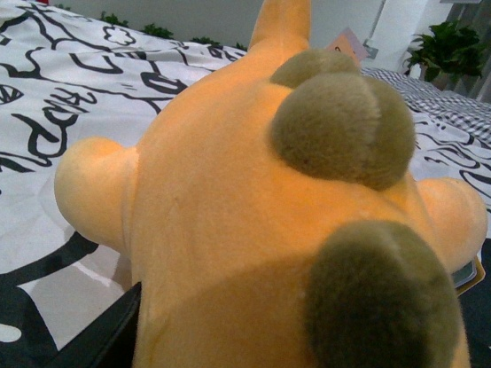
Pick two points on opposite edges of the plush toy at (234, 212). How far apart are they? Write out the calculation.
Real size: about 15.6 cm
Opposite edges: (62, 212), (486, 212)
Size in pixels = 486 - 62 = 424 px
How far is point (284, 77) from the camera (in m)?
0.088
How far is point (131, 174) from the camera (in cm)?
12.2
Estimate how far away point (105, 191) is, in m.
0.126
